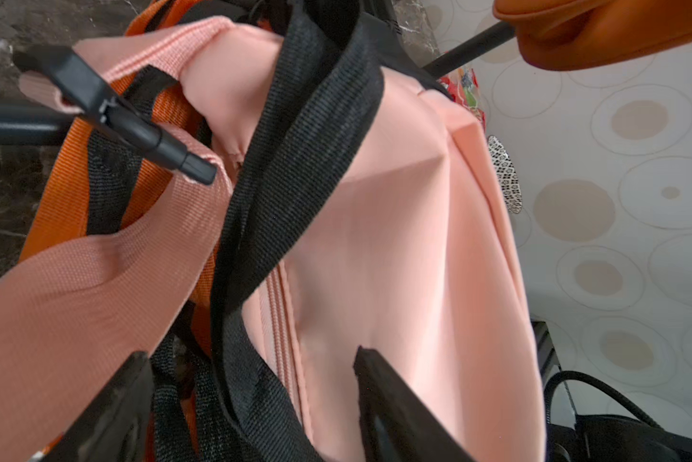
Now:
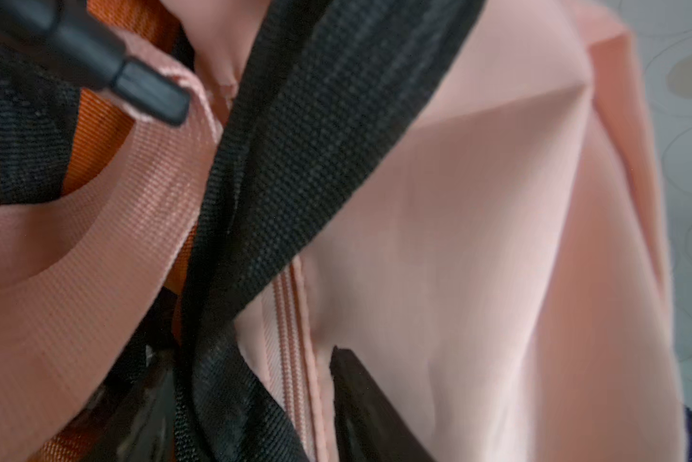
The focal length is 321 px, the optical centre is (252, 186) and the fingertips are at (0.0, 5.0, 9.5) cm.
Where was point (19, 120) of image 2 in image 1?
[104, 180]
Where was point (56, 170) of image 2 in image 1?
[120, 212]
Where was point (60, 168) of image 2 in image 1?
[123, 210]
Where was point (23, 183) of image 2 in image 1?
[102, 221]
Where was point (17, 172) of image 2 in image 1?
[100, 213]
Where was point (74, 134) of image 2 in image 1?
[133, 187]
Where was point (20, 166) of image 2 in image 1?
[102, 210]
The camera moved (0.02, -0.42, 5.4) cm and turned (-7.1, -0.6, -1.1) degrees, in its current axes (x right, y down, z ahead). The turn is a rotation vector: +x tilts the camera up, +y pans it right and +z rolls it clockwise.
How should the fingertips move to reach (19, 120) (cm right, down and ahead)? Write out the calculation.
Same point in image 1: (104, 180)
Lens distortion: small
Without the rotation = (104, 180) rotated by (7.1, 0.6, 1.1) degrees = (107, 137)
Shift in x = 107 − 19 = 88 px
Pixels from centre = 107 − 252 = -145 px
Depth = (focal length × move right − pixels from centre × move ahead) ÷ shift = (321 × 0.02 − (-145) × 5.4) ÷ 88 = (6.42 − (-783)) ÷ 88 = 789.42 ÷ 88 = 9.0 cm
Right of the camera = (x − centre x) × depth ÷ focal length = (19 − 252) × 9.0 ÷ 321 = -6.5 cm
Down from the camera = (y − centre y) × depth ÷ focal length = (120 − 186) × 9.0 ÷ 321 = -1.9 cm
Offset = (right, down, depth) − fingertips = (-6.5, -1.9, 9.0) − (0.0, 5.0, 9.5) = (-6.5, -6.9, -0.5) cm
Between the fingers? no
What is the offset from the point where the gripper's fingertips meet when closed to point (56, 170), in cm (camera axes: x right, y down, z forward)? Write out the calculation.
Same point in image 1: (120, 212)
Lens distortion: small
Without the rotation = (120, 212) rotated by (7.1, 0.6, 1.1) degrees = (124, 170)
Shift in x = 124 − 56 = 68 px
Pixels from centre = 124 − 252 = -128 px
Depth = (focal length × move right − pixels from centre × move ahead) ÷ shift = (321 × 0.02 − (-128) × 5.4) ÷ 68 = (6.42 − (-691.2)) ÷ 68 = 697.62 ÷ 68 = 10.3 cm
Right of the camera = (x − centre x) × depth ÷ focal length = (56 − 252) × 10.3 ÷ 321 = -6.3 cm
Down from the camera = (y − centre y) × depth ÷ focal length = (170 − 186) × 10.3 ÷ 321 = -0.5 cm
Offset = (right, down, depth) − fingertips = (-6.3, -0.5, 10.3) − (0.0, 5.0, 9.5) = (-6.3, -5.5, 0.8) cm
Between the fingers? no
